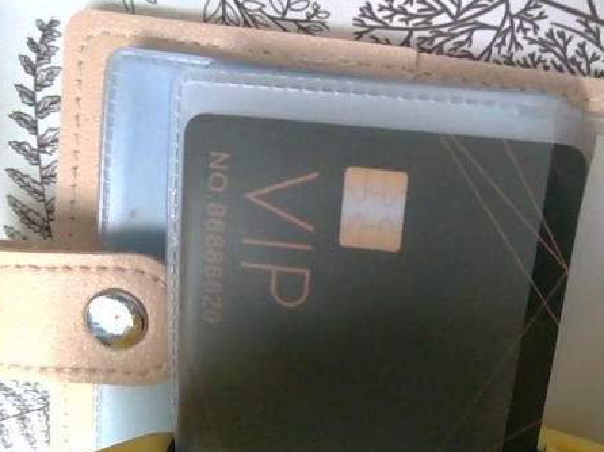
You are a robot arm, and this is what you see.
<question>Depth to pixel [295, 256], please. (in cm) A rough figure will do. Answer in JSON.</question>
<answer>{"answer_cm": 8}</answer>
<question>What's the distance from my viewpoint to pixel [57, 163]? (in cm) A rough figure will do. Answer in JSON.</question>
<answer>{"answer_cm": 10}</answer>
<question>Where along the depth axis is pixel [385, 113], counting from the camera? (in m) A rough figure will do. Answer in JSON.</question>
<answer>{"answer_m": 0.07}</answer>
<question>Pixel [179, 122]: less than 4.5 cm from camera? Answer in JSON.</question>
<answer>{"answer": false}</answer>
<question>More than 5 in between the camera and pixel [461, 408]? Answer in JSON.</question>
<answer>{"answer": false}</answer>
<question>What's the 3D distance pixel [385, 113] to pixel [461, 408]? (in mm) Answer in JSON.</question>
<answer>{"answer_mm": 43}</answer>
